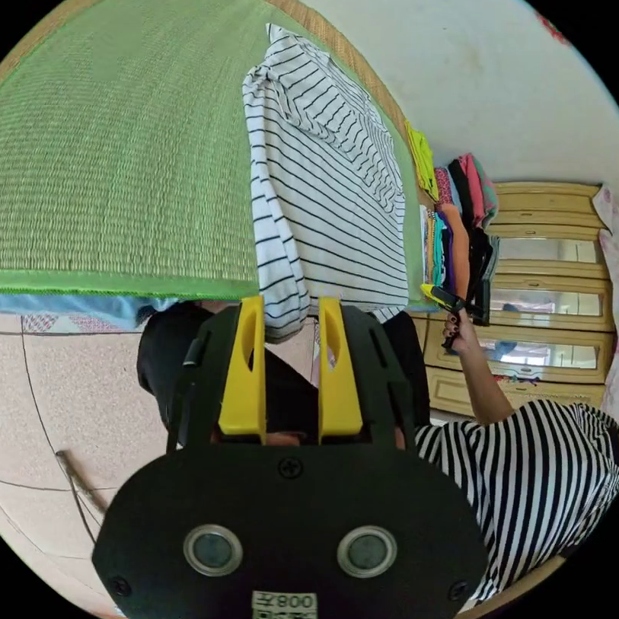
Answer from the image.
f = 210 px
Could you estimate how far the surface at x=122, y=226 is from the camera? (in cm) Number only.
10.6
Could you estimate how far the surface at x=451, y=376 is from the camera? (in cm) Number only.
127.4
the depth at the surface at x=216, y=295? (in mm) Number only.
161
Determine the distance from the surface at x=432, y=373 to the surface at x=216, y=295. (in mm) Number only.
1583
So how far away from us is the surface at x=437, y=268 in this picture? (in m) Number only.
0.686
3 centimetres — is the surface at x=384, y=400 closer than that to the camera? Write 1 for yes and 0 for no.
0
